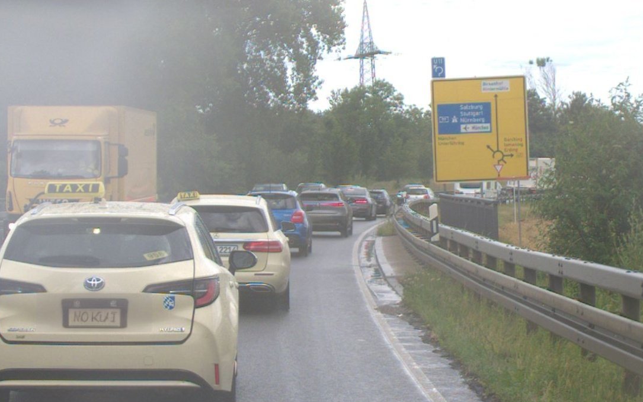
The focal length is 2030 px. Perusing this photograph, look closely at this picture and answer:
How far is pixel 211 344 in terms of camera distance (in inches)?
490

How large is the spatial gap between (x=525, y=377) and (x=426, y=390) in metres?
0.92

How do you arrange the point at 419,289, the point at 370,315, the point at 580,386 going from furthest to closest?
the point at 419,289 > the point at 370,315 > the point at 580,386

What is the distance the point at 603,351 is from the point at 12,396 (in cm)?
393

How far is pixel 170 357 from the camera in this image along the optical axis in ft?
40.4

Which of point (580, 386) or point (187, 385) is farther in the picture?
point (580, 386)

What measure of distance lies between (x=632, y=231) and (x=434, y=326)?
582 centimetres

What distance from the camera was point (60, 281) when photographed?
12375mm

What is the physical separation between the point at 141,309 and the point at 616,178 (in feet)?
53.2

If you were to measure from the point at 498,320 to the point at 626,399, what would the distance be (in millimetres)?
8059

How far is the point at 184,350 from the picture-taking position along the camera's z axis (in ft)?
40.6

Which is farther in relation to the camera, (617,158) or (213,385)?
(617,158)

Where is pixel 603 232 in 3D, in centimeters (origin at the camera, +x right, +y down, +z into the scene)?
(402, 44, 2914)

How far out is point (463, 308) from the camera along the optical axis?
23910 mm

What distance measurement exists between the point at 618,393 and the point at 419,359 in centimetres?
573

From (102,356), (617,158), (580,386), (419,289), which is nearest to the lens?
(102,356)

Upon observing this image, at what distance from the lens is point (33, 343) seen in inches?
487

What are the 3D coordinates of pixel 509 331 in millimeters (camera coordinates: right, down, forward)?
(1851, 1279, 20066)

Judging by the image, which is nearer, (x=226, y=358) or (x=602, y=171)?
(x=226, y=358)

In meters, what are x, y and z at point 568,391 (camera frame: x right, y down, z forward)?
(1.72, 1.32, 14.28)

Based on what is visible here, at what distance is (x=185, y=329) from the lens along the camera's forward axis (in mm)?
12408

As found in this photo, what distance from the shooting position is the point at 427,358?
62.2 ft

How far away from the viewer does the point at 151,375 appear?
1233cm
